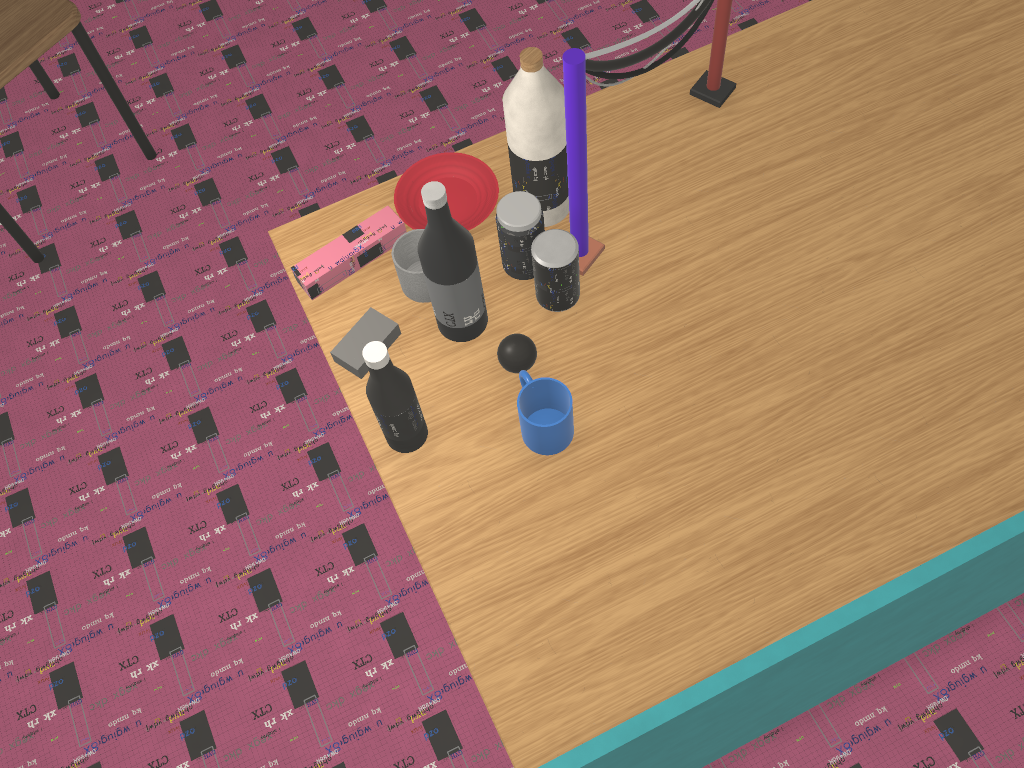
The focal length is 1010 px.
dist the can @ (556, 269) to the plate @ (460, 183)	1 ft
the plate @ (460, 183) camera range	5 ft
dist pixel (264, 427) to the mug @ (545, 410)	3 ft
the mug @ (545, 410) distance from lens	5 ft
